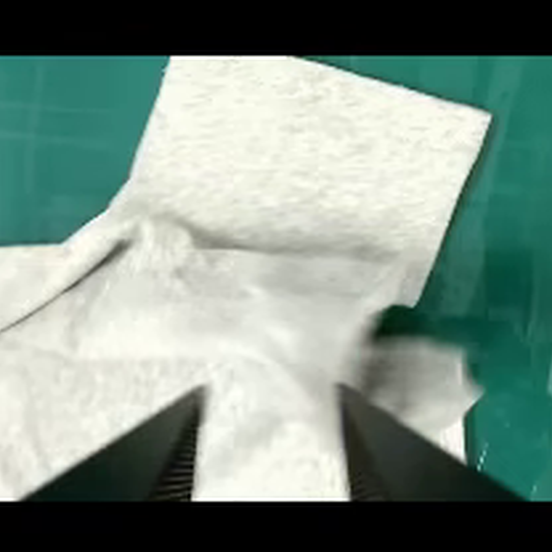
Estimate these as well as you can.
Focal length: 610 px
Question: Calculate the distance from the point at (187, 181) to the point at (30, 341). Report lengths in inches.
Answer: 5.5 inches

Question: Depth to the point at (59, 272), please. Report lengths in inches.
Answer: 14.0 inches

Question: How far does the camera sit from the point at (168, 266)? Report lengths in inches.
Answer: 13.3 inches

Question: Please compute the straight-line distance between the point at (59, 272) and the point at (17, 351). Report lengths in inches.
Answer: 2.3 inches

Question: The point at (67, 303) and the point at (41, 171): distance? Report lengths in inches.
Answer: 3.3 inches

Question: What depth would a depth sensor at the camera report for the point at (30, 341)? Report lengths in inches.
Answer: 14.3 inches

Question: Please report the distance between the lens and the point at (187, 181). Report lengths in inches.
Answer: 13.4 inches

Question: Give me the depth of the point at (41, 171). Report lengths in inches.
Answer: 14.5 inches

